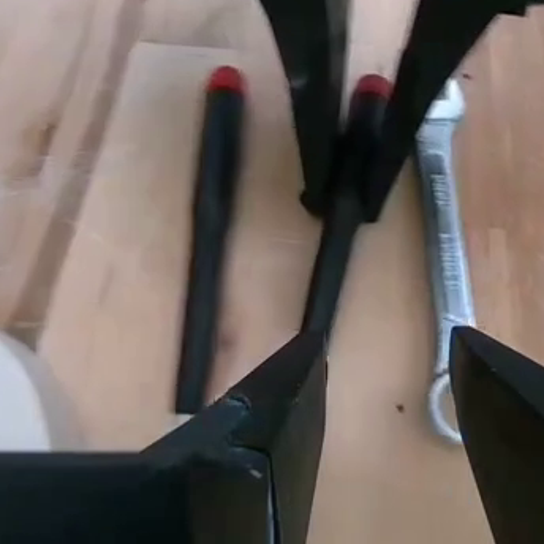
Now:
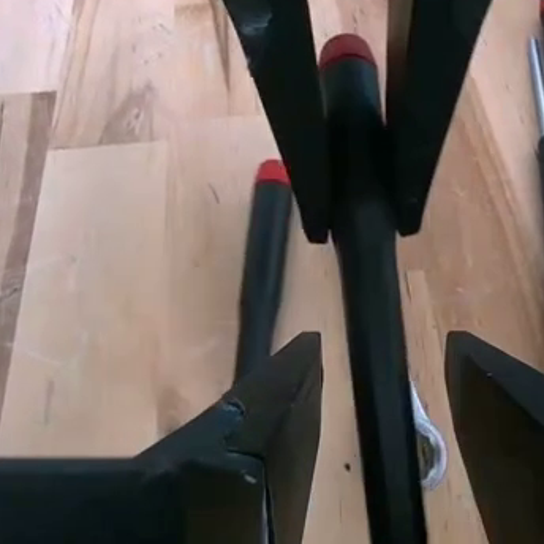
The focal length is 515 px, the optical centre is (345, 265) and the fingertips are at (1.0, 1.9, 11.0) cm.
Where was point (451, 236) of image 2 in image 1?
[536, 202]
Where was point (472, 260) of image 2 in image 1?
out of view
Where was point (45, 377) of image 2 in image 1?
[105, 261]
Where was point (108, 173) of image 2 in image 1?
[195, 74]
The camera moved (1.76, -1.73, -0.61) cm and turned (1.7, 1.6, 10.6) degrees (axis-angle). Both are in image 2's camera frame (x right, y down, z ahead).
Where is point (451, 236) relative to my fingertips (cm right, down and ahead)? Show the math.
Same point in image 1: (536, 202)
Lens distortion: small
Corrected for the turn = (536, 202) rotated by (-1.7, -1.6, -10.6) degrees = (506, 186)
Shift in x = 506 - 451 = 55 px
Pixels from centre = 506 - 345 = 161 px
Depth = (focal length · move right - pixels from centre · move ahead) / shift = (515 · 1.76 - 161 · (-0.61)) / 55 = (906.4 - (-98.21)) / 55 = 1004.61 / 55 = 18.3 cm
Right of the camera = (x - centre x) · depth / focal length = (451 - 345) · 18.3 / 515 = 3.8 cm
Down from the camera = (y - centre y) · depth / focal length = (236 - 265) · 18.3 / 515 = -1.0 cm
Offset = (right, down, depth) - fingertips = (3.8, -1.0, 18.3) - (1.0, 1.9, 11.0) = (2.8, -2.9, 7.3) cm
Would the fingertips close on that exact spot? no
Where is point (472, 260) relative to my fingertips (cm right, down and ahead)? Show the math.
Same point in image 1: out of view, so can't triangulate
Depth ≈ 17.6 cm
Right of the camera = (x - centre x) · depth / focal length = (472 - 345) · 17.6 / 515 = 4.3 cm
Down from the camera = (y - centre y) · depth / focal length = (260 - 265) · 17.6 / 515 = -0.2 cm
Offset = (right, down, depth) - fingertips = (4.3, -0.2, 17.6) - (1.0, 1.9, 11.0) = (3.3, -2.1, 6.6) cm
Would the fingertips close on that exact spot? no
